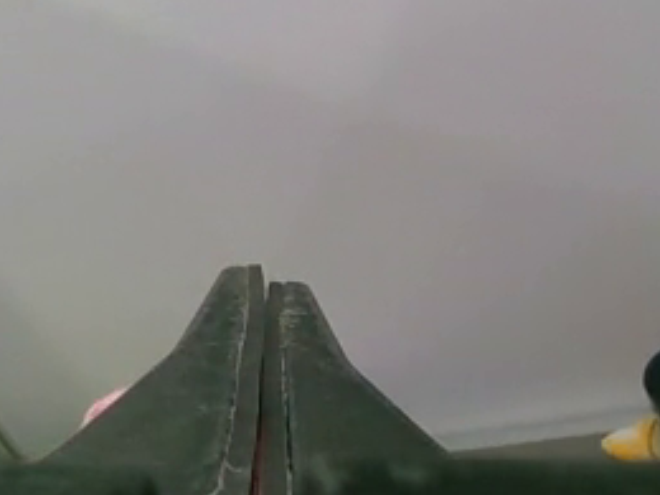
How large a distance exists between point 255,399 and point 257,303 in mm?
32

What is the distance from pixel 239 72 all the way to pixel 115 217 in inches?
9.14

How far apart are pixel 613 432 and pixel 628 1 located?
0.430 metres

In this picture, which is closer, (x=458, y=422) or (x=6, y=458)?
(x=458, y=422)

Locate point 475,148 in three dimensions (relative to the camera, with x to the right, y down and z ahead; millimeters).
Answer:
(128, -88, 881)

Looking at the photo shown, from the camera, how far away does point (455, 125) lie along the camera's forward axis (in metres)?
0.872

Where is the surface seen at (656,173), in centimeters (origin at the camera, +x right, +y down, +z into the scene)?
(27.6, -6.4, 85.6)

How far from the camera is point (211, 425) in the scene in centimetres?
8.6

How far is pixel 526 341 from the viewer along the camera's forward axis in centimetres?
99.5

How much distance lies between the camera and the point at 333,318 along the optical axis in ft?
3.399

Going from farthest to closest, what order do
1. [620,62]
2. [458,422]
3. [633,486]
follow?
[458,422], [620,62], [633,486]

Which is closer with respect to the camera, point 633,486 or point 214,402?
point 633,486

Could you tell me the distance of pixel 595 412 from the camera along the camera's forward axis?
1.019 metres

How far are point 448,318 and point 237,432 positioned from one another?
0.927 meters

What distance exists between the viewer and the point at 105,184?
1000 mm

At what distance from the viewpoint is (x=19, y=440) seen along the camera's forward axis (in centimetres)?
129.0

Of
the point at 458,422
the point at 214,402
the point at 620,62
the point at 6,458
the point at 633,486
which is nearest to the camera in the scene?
the point at 633,486

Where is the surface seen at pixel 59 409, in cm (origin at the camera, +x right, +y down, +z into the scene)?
(-33.6, 20.0, 123.3)

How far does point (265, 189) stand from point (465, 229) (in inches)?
7.65

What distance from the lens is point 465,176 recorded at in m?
0.900

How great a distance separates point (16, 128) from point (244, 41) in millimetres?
274

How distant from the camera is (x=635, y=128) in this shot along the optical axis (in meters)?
0.836
